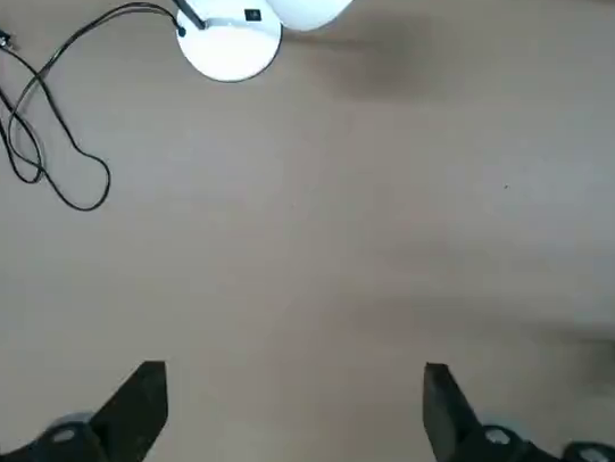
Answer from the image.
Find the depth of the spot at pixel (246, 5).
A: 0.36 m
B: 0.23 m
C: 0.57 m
C: 0.57 m
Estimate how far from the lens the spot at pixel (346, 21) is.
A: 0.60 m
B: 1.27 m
A: 0.60 m
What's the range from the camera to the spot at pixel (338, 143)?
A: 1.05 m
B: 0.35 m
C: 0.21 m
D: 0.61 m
D: 0.61 m
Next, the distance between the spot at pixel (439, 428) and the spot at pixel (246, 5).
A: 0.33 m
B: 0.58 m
B: 0.58 m
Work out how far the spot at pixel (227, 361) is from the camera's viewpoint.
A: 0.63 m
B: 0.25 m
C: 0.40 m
A: 0.63 m
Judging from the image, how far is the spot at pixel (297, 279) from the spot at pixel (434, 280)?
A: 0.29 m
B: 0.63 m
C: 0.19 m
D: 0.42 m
C: 0.19 m
